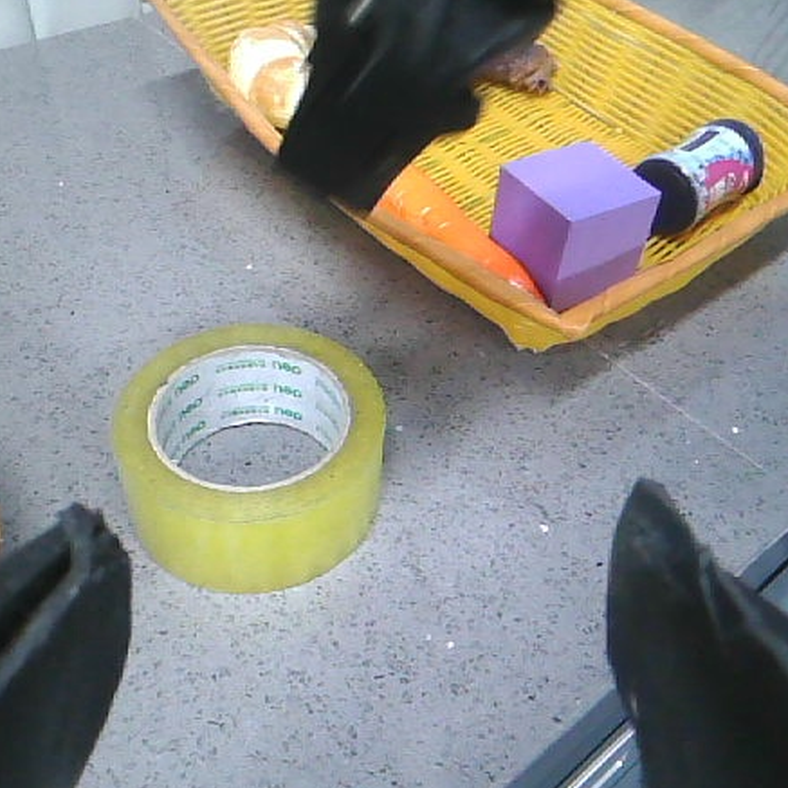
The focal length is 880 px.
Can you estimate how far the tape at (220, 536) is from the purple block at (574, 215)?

approx. 23.1 centimetres

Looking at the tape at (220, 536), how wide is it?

approx. 10.2 centimetres

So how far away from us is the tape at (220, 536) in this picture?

approx. 33.1 centimetres

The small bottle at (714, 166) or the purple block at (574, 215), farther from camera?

the small bottle

